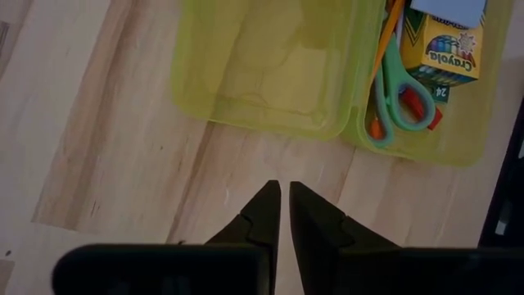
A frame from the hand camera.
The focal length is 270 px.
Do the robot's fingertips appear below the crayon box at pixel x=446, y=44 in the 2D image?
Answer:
yes
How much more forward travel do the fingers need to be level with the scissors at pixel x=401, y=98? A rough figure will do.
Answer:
0.16 m
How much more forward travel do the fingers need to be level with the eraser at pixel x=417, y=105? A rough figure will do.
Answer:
0.15 m
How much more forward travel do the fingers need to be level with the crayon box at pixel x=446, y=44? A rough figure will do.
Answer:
0.15 m
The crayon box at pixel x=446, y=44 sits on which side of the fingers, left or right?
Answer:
right
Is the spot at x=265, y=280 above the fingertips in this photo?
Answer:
no
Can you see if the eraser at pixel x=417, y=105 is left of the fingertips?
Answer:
no
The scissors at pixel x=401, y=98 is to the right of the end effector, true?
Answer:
yes
